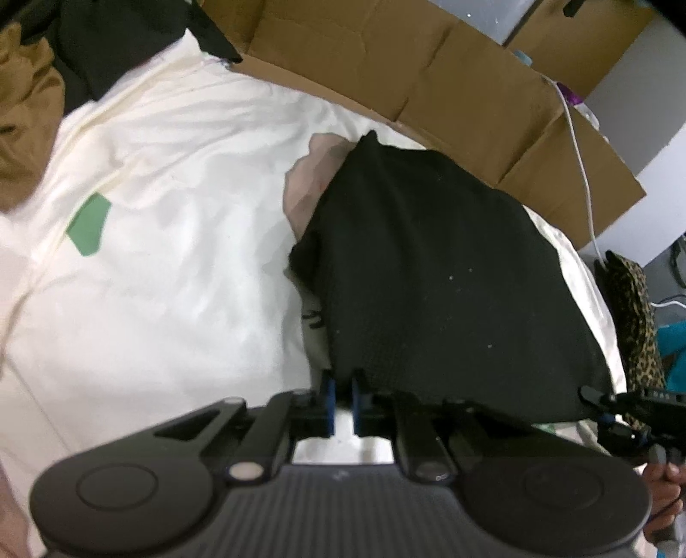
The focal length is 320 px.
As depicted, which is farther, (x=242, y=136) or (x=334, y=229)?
(x=242, y=136)

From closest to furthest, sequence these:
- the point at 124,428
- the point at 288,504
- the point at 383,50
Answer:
the point at 288,504 → the point at 124,428 → the point at 383,50

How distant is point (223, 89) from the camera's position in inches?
11.59

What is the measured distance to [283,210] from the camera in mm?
232

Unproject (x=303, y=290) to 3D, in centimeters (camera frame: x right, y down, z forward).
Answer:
(-2.4, -0.3, 20.3)

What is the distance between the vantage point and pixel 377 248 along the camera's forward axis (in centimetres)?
20.8

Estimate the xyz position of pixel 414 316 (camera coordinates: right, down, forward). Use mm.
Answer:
(46, 13, 191)

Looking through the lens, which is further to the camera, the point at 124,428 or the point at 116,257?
the point at 116,257

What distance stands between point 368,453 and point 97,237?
21.6 centimetres

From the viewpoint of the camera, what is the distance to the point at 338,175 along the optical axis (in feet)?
0.831

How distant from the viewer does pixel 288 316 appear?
0.189m

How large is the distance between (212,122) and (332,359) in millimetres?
253

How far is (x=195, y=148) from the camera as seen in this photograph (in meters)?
0.230

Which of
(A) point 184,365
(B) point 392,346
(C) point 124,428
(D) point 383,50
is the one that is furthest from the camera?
(D) point 383,50

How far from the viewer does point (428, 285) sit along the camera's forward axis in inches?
8.03

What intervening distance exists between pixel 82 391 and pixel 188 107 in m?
0.284

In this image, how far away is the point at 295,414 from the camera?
9.0 cm

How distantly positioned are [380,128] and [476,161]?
0.209 m

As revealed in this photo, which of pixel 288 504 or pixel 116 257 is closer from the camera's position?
pixel 288 504

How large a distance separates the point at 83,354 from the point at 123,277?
0.176 feet

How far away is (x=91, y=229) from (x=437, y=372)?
24.3 centimetres

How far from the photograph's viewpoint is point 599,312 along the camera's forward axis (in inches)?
15.89

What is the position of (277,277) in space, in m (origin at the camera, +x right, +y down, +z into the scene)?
(-0.041, -0.011, 0.200)
